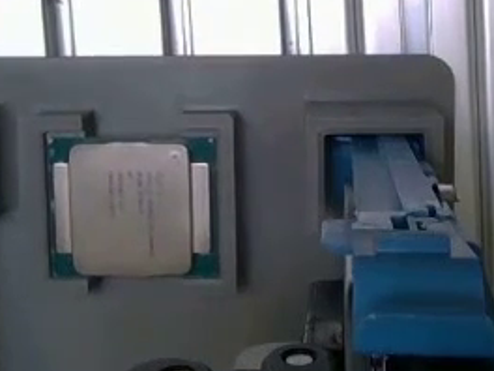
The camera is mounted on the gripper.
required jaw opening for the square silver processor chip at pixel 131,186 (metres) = 0.038
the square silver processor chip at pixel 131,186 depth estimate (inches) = 9.0
